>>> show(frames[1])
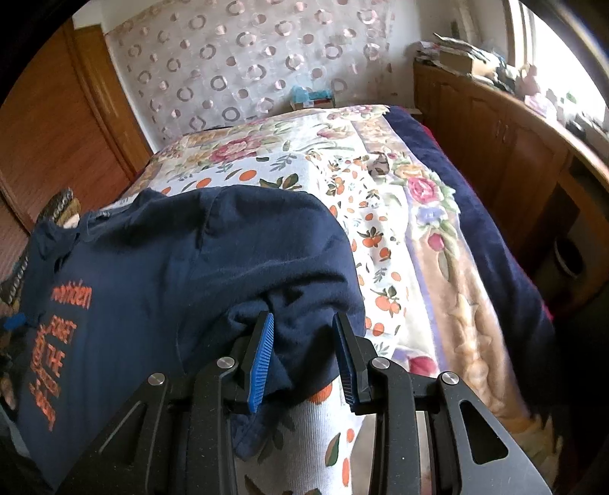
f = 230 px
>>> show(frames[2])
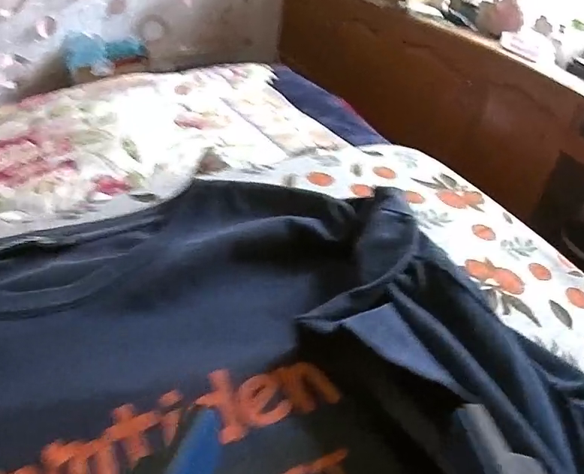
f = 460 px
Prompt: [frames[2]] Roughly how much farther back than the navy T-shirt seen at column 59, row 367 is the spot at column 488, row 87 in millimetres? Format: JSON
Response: {"estimate_mm": 1134}

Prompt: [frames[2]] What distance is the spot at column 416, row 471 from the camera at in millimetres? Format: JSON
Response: {"estimate_mm": 169}

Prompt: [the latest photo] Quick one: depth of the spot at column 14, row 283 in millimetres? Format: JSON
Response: {"estimate_mm": 226}

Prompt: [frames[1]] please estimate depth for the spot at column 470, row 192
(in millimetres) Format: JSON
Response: {"estimate_mm": 547}

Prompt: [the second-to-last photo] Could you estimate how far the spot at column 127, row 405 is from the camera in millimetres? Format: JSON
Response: {"estimate_mm": 48}

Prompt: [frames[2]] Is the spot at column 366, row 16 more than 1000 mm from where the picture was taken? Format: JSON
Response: {"estimate": true}

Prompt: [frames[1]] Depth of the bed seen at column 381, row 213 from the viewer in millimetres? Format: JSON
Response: {"estimate_mm": 498}

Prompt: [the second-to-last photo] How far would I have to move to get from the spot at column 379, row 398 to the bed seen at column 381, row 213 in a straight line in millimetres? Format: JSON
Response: {"estimate_mm": 479}

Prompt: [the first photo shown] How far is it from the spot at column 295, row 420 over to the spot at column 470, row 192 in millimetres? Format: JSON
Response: {"estimate_mm": 721}

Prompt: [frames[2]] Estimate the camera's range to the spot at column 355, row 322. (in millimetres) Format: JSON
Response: {"estimate_mm": 206}

